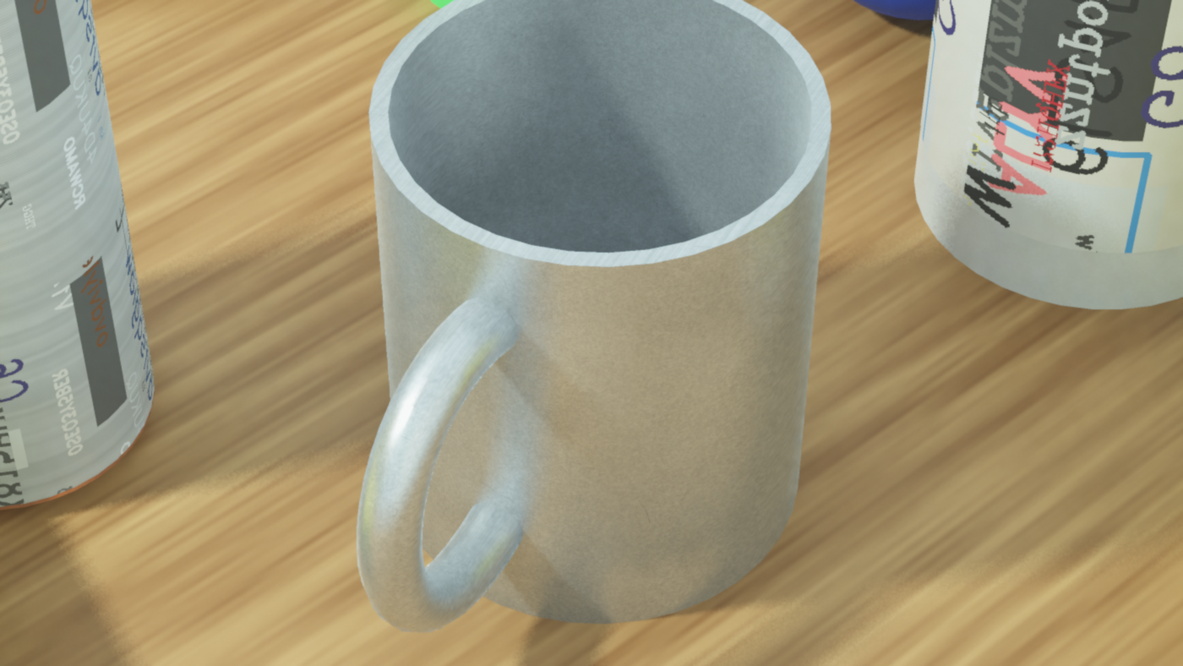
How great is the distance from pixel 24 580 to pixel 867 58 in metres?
0.21

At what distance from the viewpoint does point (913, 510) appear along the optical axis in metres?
0.46

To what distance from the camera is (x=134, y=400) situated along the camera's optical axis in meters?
0.46

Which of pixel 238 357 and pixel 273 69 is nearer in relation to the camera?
pixel 238 357

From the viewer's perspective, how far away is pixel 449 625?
440mm

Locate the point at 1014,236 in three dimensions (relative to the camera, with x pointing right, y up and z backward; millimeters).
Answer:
(81, 19, -490)

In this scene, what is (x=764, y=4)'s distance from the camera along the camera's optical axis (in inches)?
22.16

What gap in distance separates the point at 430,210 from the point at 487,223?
0.236 ft

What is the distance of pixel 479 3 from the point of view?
42.6 cm

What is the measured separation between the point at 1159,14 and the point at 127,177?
0.687ft

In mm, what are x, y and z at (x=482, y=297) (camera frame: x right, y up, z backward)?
(-17, 5, -392)

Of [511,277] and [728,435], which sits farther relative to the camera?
[728,435]

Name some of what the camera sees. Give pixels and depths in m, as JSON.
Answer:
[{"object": "mug", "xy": [588, 357], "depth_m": 0.394}]

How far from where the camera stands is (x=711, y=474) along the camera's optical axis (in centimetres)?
42.1

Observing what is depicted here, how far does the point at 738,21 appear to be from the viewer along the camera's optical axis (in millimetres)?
425

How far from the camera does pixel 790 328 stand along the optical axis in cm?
41.4

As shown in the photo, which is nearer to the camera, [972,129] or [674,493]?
[674,493]
